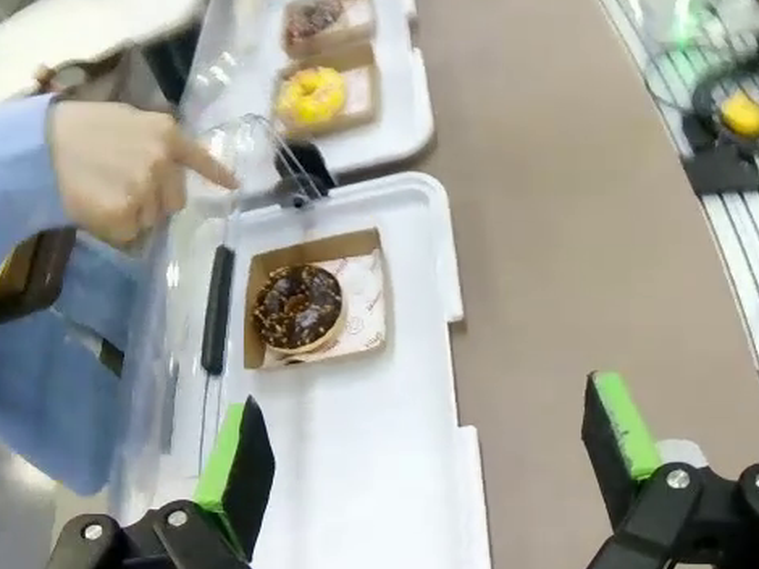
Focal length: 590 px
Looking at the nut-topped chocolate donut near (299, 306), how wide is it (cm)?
approx. 9.1 cm
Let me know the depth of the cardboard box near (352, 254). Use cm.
approx. 60.0 cm
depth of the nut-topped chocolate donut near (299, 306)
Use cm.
approx. 55.9 cm
